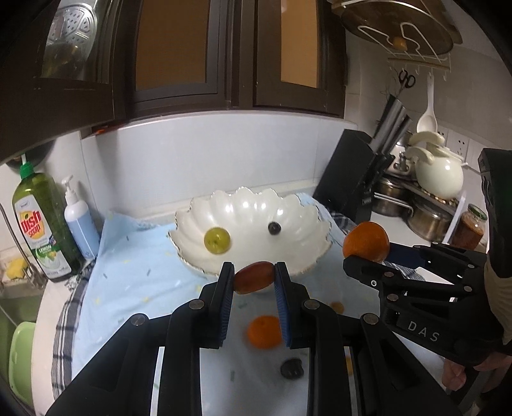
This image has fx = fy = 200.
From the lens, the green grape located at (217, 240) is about 33.6 centimeters away.
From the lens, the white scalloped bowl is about 45.0 centimeters away.
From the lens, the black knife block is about 44.9 centimeters away.
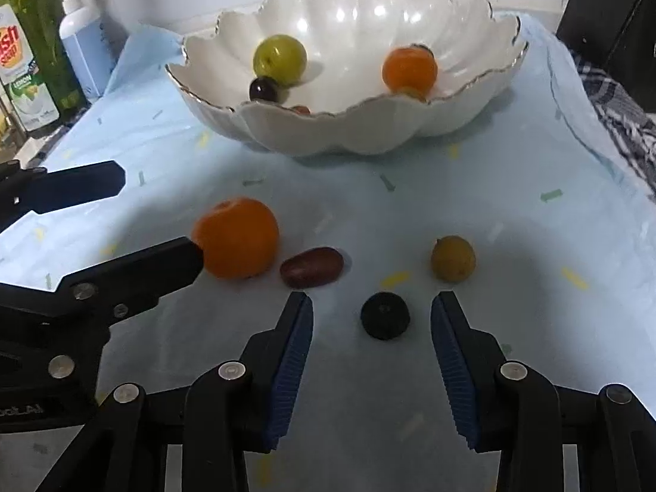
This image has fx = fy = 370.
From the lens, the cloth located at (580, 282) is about 16.2 centimeters away.
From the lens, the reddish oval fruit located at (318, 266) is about 17.6 centimeters away.
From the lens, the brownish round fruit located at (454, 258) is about 16.9 centimeters away.
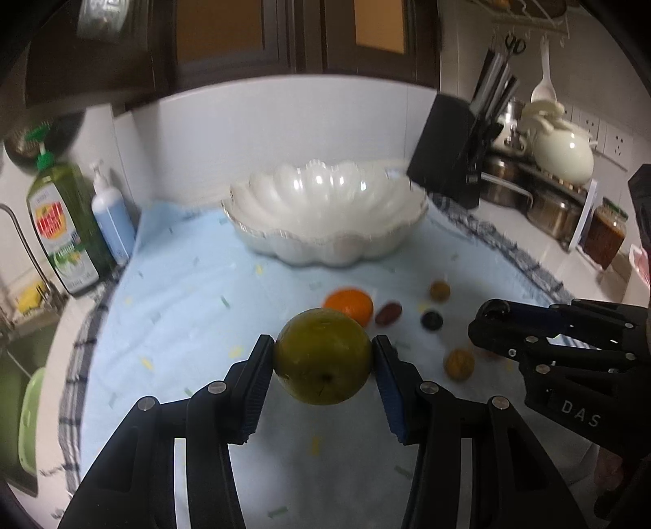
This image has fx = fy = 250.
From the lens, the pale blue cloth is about 26.2 centimeters away.
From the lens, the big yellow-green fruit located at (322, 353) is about 9.8 centimeters away.
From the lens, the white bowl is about 39.8 centimeters away.
